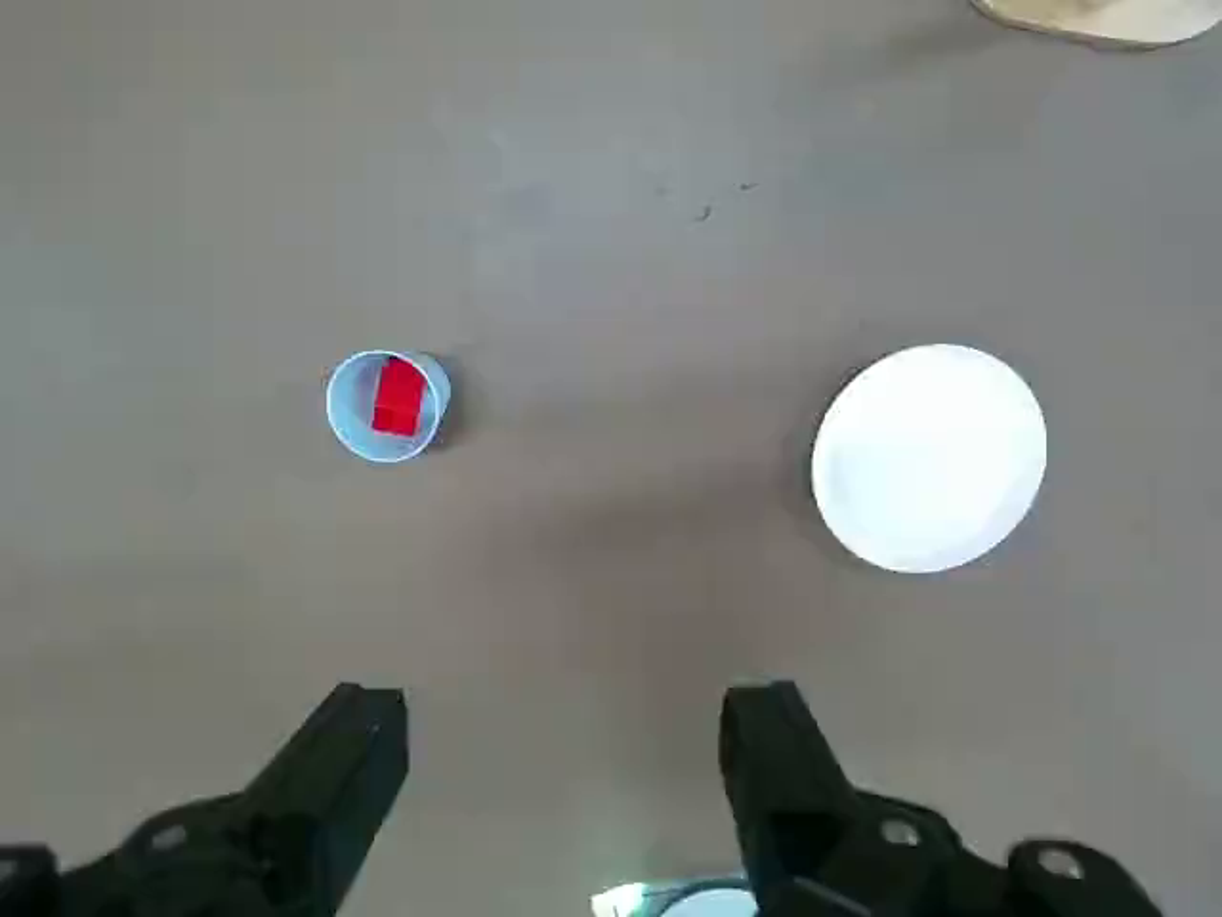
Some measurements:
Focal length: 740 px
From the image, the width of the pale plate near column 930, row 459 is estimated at 7.2 in.
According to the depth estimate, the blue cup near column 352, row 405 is 20.6 in from the camera.
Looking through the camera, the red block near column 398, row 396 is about 21.0 in away.
